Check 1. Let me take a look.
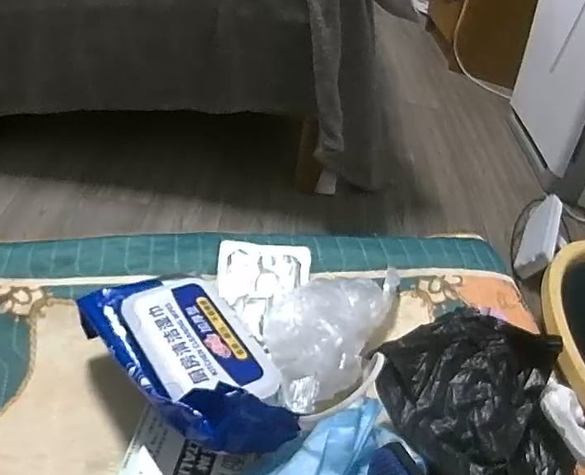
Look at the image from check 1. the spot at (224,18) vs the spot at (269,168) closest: The spot at (224,18).
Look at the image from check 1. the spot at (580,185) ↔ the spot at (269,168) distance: 730mm.
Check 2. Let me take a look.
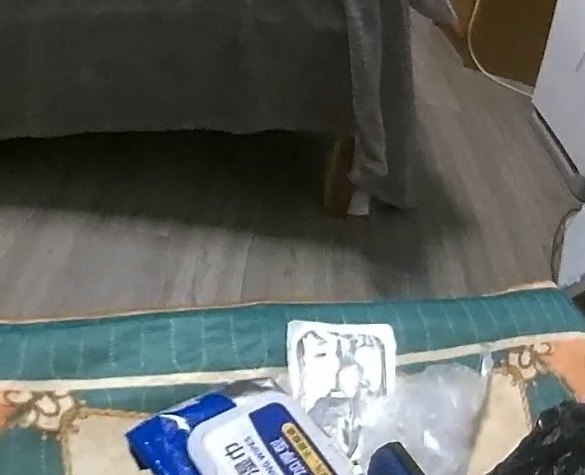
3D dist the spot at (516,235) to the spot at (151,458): 816mm.
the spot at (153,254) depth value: 699mm.
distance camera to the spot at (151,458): 204mm.
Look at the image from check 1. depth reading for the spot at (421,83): 1417mm.
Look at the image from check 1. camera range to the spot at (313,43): 661mm.
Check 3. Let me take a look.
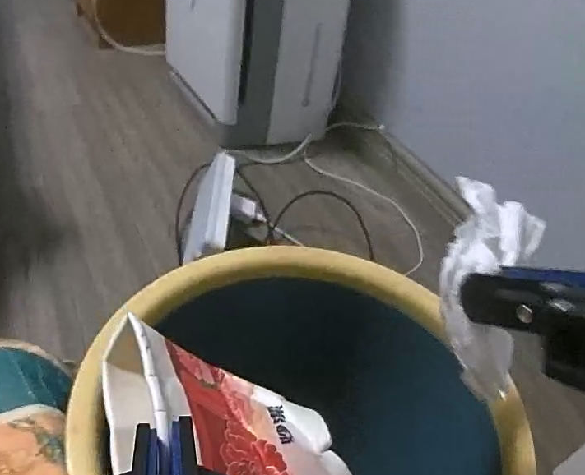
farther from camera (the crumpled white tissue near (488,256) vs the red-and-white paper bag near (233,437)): The crumpled white tissue.
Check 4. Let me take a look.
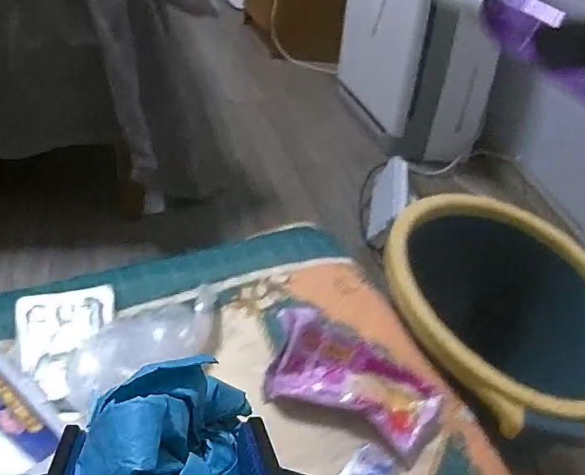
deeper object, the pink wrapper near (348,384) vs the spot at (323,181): The spot at (323,181).
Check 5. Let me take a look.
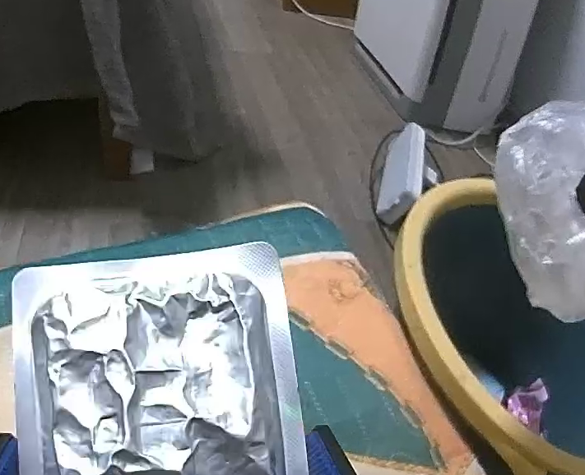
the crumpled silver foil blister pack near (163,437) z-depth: 99mm.
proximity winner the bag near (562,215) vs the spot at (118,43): The bag near (562,215).
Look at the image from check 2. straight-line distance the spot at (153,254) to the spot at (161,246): 18mm.
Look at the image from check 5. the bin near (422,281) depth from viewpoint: 302mm.
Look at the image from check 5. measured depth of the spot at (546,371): 450mm.
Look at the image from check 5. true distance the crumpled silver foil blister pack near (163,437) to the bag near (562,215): 142mm.
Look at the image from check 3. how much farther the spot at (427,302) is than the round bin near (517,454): 76mm.
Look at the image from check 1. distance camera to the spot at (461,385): 289mm.
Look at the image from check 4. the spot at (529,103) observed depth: 1042mm.
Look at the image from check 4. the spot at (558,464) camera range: 574mm.
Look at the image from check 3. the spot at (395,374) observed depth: 354mm.
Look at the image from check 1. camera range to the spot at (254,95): 766mm.
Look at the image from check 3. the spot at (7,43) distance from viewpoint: 1345mm.
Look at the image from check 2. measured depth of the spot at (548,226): 906mm.
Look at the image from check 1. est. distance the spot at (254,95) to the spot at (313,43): 146mm.
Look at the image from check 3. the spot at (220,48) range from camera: 869mm.
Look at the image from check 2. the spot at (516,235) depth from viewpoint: 861mm.
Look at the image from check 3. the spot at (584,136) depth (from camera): 597mm.
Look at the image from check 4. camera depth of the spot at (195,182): 841mm.
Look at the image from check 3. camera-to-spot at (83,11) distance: 1416mm.
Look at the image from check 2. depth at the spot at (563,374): 331mm.
